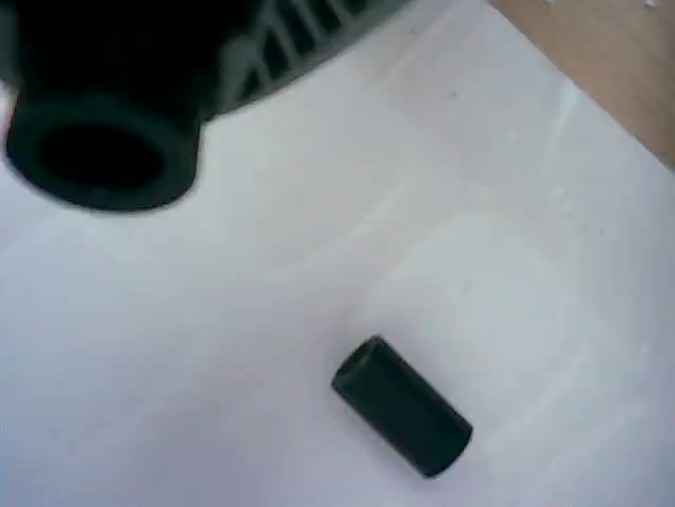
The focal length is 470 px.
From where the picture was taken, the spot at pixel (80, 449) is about 9.7 inches away.
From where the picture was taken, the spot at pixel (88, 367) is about 9.9 inches away.
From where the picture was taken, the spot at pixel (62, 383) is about 9.8 inches away.
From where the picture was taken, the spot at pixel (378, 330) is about 10.7 inches away.
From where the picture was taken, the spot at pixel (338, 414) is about 10.4 inches away.
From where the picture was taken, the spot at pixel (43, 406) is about 9.7 inches away.
